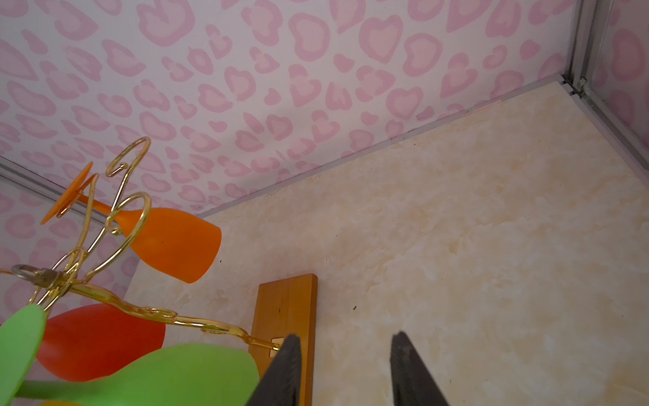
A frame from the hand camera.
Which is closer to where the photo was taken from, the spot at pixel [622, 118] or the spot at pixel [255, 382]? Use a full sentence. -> Depth-wise, of the spot at pixel [622, 118] and the spot at pixel [255, 382], the nearer is the spot at pixel [255, 382].
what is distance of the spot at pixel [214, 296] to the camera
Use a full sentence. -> In camera coordinates, the spot at pixel [214, 296] has a depth of 24.1 inches.
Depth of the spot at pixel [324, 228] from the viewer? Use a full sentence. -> Looking through the camera, the spot at pixel [324, 228] is about 21.5 inches away.
